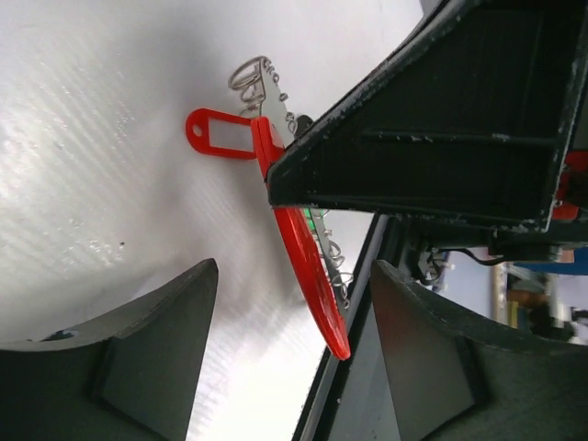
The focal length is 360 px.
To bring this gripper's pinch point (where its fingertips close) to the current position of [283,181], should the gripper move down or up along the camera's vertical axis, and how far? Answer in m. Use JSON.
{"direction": "up", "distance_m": 0.031}

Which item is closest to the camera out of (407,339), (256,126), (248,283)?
(407,339)

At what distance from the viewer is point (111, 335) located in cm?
7.1

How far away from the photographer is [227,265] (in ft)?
0.594

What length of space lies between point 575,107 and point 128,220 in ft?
0.483

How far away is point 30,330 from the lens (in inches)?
4.50

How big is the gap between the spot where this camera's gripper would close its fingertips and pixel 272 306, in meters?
0.064

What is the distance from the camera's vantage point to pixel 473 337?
0.229ft

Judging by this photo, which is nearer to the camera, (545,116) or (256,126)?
(545,116)

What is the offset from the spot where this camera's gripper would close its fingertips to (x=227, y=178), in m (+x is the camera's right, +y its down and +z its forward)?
(-0.033, -0.041, 0.035)

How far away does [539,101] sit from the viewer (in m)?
0.091

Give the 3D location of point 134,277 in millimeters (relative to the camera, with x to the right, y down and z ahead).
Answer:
(-64, 21, 142)

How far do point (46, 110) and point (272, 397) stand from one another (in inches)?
6.79

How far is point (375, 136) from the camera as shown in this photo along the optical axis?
0.345 feet

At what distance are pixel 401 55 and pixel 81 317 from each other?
13.3cm

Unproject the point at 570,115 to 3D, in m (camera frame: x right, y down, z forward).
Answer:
(0.067, -0.027, 0.086)

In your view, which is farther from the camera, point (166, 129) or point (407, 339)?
point (166, 129)

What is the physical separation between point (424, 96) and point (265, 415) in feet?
0.580

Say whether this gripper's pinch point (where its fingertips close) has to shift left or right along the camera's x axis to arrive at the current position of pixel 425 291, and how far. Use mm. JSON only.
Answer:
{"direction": "right", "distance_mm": 40}

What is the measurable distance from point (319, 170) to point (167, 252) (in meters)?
0.081

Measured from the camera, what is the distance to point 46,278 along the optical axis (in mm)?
119

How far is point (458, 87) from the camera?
97 mm

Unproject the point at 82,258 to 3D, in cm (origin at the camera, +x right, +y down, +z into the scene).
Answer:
(-7.6, 1.2, 12.8)

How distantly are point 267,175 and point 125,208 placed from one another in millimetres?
64

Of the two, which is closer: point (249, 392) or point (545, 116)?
point (545, 116)

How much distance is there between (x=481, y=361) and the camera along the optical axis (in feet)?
0.197

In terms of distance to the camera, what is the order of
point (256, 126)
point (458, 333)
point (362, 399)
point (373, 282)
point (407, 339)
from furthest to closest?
1. point (362, 399)
2. point (373, 282)
3. point (256, 126)
4. point (407, 339)
5. point (458, 333)
